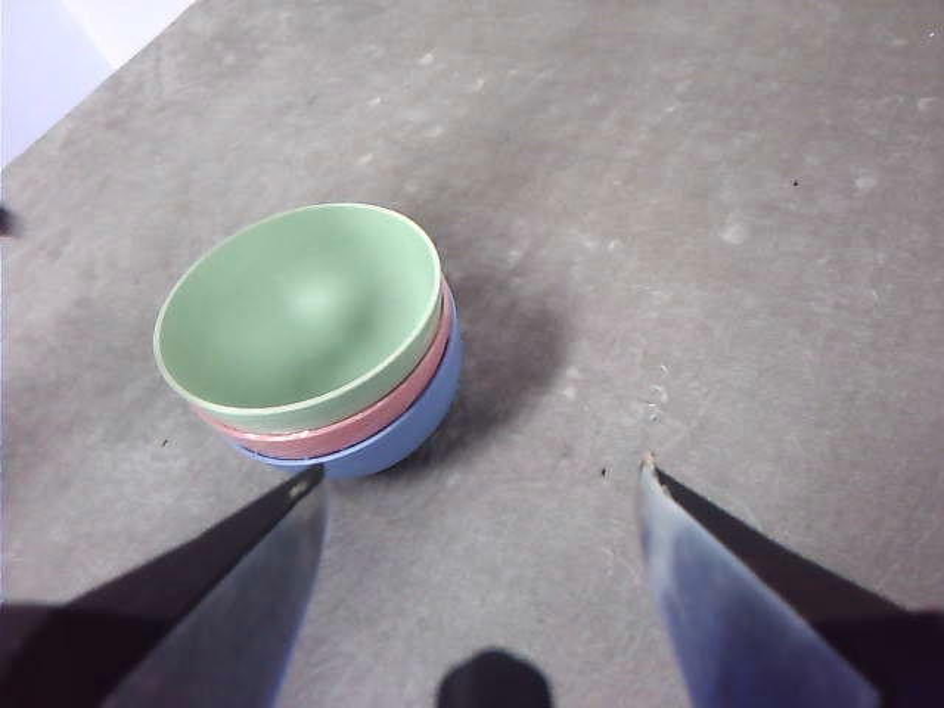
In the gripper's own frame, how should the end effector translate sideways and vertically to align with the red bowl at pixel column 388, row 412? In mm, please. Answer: The alignment correction needed for the red bowl at pixel column 388, row 412 in the gripper's own frame is 47 millimeters left and 75 millimeters down.
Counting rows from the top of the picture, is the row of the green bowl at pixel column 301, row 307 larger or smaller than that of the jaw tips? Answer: The row number is smaller for the green bowl at pixel column 301, row 307.
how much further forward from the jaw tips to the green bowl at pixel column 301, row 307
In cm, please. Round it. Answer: 30 centimeters ahead.
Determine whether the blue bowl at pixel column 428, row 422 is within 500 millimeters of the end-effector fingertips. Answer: Yes
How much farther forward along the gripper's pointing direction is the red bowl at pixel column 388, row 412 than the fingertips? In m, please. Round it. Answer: 0.18 meters forward.
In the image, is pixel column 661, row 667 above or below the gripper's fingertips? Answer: In the image, pixel column 661, row 667 is below the gripper's fingertips.
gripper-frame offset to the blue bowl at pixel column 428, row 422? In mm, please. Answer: It's 30 millimeters left, 96 millimeters down and 211 millimeters forward.
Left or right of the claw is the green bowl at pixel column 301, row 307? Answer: Left, that's it.
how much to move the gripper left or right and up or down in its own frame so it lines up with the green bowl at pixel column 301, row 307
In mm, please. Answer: You'd move 117 millimeters left and 56 millimeters down.
